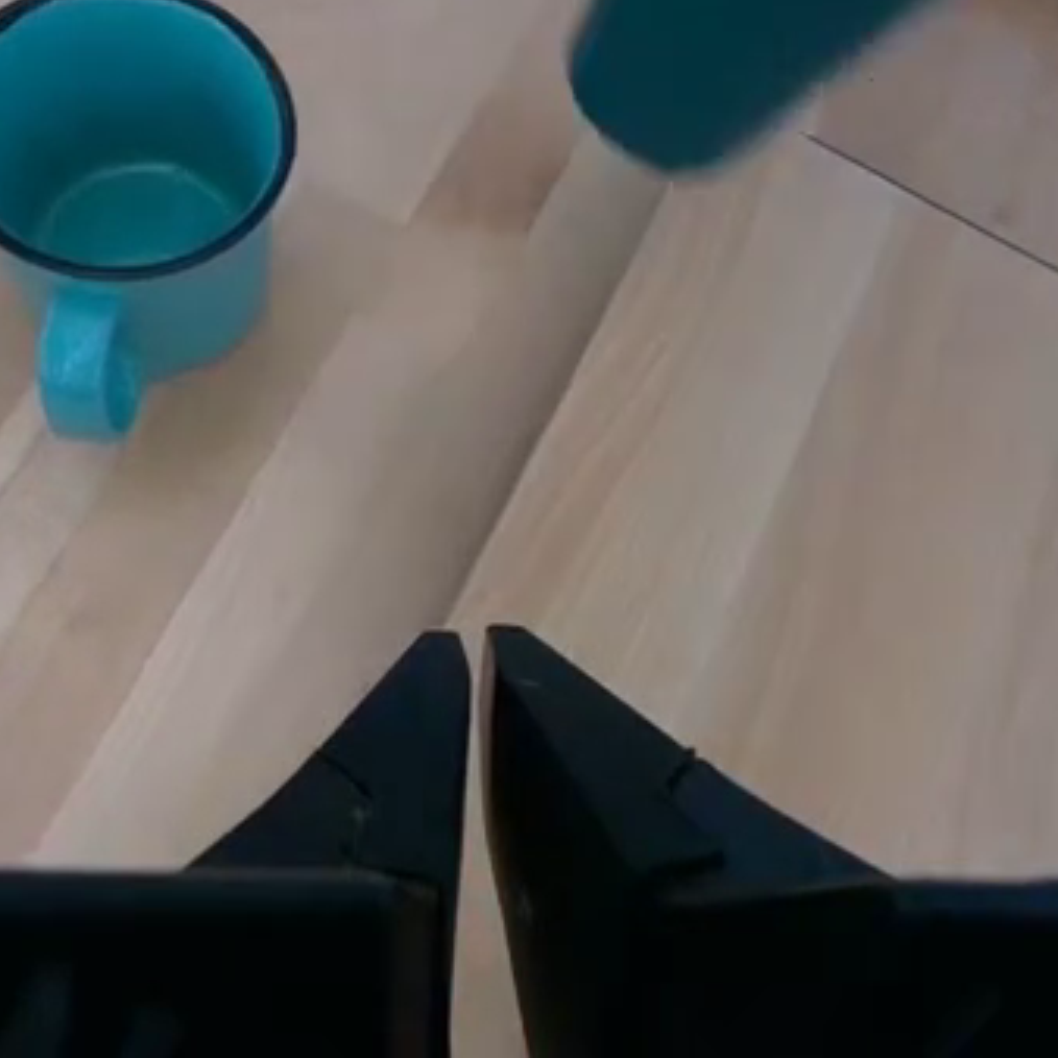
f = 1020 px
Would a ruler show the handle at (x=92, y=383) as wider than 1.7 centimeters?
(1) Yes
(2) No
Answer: 1
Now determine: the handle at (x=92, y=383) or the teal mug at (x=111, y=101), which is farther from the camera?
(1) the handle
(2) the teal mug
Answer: 2
